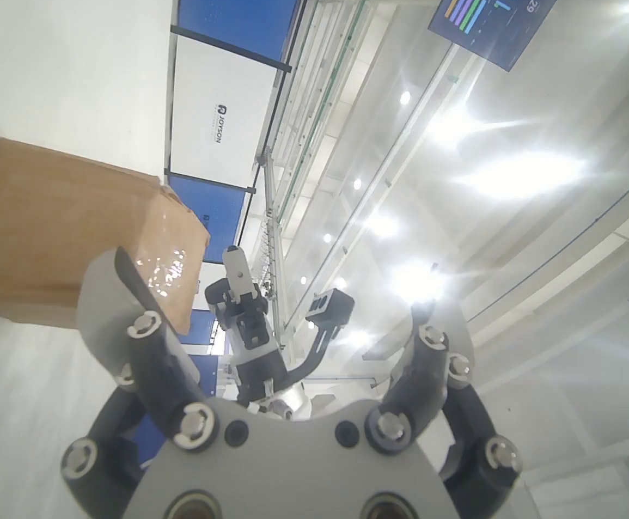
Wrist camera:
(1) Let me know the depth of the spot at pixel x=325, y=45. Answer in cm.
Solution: about 414.6 centimetres
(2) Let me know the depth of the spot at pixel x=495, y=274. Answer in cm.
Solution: about 457.3 centimetres
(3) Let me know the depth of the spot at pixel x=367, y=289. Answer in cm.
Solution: about 591.6 centimetres
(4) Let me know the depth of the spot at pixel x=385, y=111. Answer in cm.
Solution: about 429.4 centimetres
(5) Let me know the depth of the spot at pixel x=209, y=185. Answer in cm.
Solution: about 327.0 centimetres
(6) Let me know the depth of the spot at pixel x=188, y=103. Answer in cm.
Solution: about 264.6 centimetres
